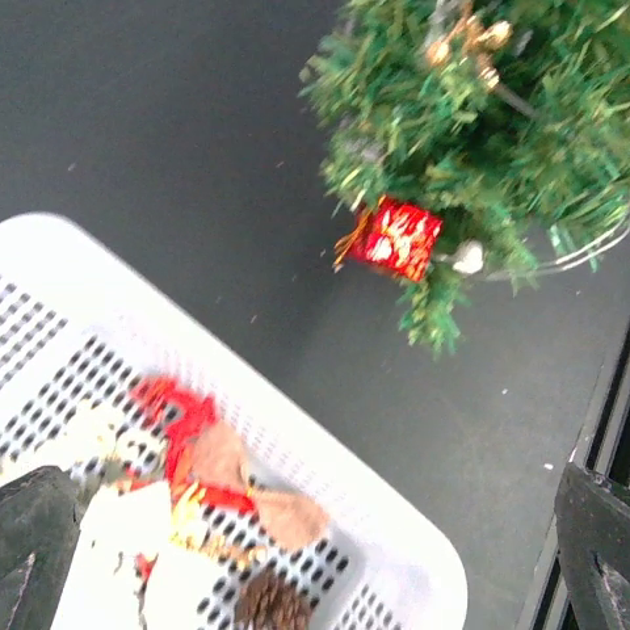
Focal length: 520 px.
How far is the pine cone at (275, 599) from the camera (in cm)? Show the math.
Real size ~ 4.3 cm
Edge pixels: (239, 599), (306, 599)
Apparent size = 306 - 239 = 67 px
Distance from the camera = focal length * real size / apparent size = 520 * 4.3 / 67 = 33.4 cm
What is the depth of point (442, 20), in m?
0.200
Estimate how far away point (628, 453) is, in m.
0.392
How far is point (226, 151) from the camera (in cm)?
44.7
